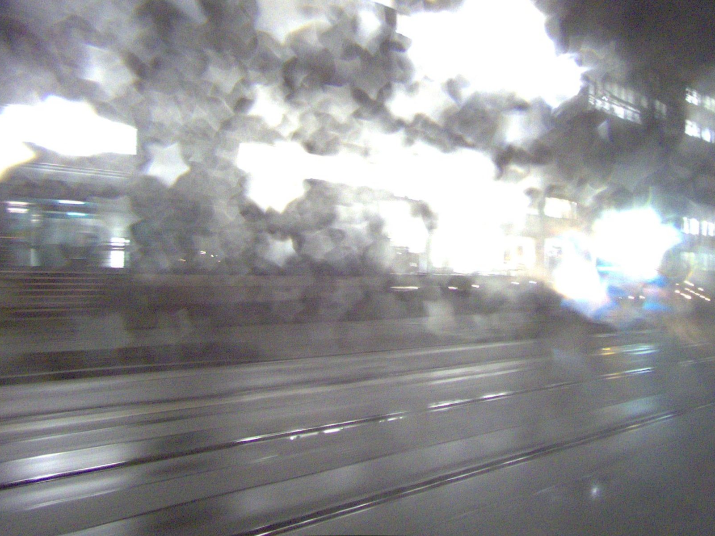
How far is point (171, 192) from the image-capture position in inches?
700

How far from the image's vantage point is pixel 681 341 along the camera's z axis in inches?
426

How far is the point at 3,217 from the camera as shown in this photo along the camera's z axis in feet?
50.1

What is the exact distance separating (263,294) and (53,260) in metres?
7.96

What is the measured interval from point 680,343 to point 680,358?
6.21 feet

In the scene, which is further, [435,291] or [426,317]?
[435,291]

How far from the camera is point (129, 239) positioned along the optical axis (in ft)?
56.1

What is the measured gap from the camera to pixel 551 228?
3282cm

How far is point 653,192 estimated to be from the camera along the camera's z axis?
17.3m

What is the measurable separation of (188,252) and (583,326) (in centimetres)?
1499

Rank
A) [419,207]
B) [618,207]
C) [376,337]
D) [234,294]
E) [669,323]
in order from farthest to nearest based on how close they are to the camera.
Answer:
[618,207]
[419,207]
[234,294]
[669,323]
[376,337]

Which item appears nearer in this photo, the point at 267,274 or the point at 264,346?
the point at 264,346

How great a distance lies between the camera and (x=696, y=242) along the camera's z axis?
44.5 m

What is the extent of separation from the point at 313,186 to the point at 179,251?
666cm

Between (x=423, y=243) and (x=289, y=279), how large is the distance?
385 inches

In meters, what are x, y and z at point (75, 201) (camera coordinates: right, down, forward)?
(-10.42, -2.37, 16.24)

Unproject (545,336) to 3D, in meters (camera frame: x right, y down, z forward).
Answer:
(5.05, 1.77, 11.82)

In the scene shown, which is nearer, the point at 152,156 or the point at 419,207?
the point at 152,156

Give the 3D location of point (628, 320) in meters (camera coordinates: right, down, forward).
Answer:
(9.19, 1.73, 14.94)

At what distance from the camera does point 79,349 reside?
744cm

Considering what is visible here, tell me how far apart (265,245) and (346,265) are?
4.24 meters

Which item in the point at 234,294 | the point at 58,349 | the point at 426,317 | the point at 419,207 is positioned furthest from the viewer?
the point at 419,207

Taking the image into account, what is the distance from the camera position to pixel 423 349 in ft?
29.7
